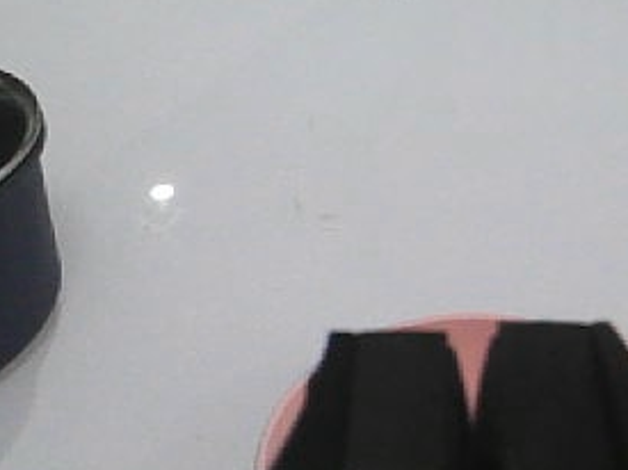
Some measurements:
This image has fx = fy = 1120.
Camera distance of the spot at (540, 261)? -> Its depth is about 544 millimetres.
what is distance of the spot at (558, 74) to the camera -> Depth: 713 millimetres.
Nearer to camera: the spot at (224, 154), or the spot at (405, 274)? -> The spot at (405, 274) is in front.
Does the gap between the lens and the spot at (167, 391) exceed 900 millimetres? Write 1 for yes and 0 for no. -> 0
